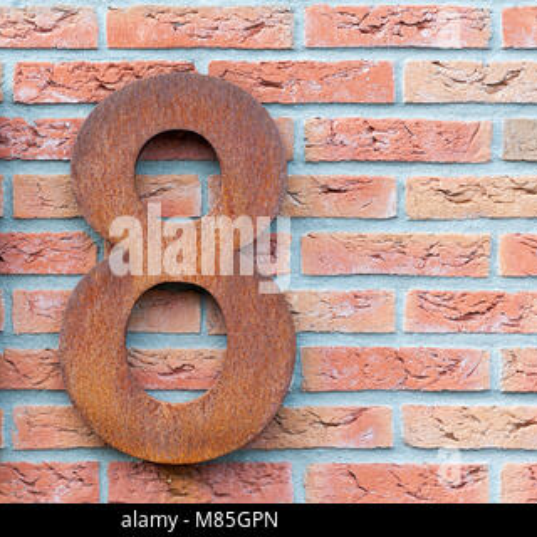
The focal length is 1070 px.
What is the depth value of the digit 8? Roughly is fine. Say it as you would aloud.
one hundred eighteen centimetres
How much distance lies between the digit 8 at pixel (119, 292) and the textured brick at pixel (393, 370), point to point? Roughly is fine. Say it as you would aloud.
thirty-two centimetres
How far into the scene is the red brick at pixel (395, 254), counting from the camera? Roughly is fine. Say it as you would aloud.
one hundred twenty-one centimetres
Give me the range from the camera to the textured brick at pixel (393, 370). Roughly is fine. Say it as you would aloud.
one hundred twenty-one centimetres
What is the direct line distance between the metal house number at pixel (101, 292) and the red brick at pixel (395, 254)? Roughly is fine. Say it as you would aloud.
thirty-three centimetres
